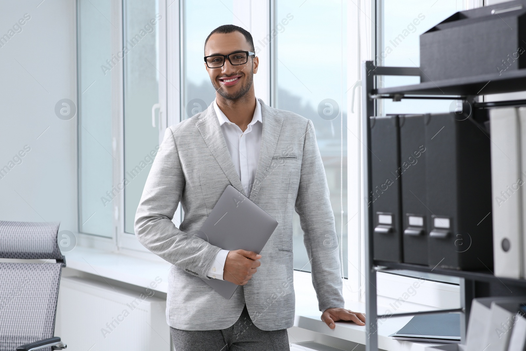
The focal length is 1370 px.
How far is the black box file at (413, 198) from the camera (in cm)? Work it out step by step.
Edges: (412, 115), (415, 264)
Actual size ≈ 39.3 cm
Size in pixels = √((415 - 412)² + (264 - 115)²) = 149 px
Depth = focal length · actual size / size in pixels = 1370 · 39.3 / 149 = 361.3 cm
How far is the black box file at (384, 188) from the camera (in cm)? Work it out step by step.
Edges: (384, 117), (387, 261)
Actual size ≈ 38.5 cm
Size in pixels = √((387 - 384)² + (261 - 117)²) = 144 px
Depth = focal length · actual size / size in pixels = 1370 · 38.5 / 144 = 366.3 cm
